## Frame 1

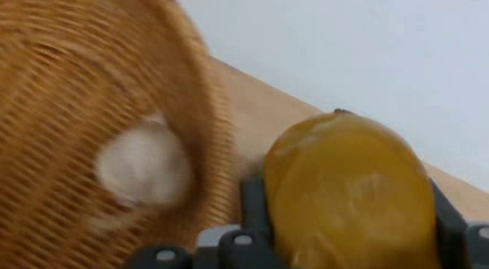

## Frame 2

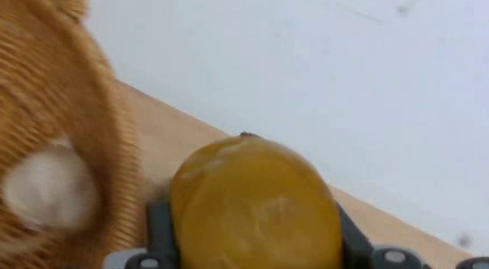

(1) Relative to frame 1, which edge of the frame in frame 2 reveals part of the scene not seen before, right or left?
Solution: right
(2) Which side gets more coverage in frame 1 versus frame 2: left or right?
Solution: left
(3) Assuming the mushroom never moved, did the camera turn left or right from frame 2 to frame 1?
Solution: left
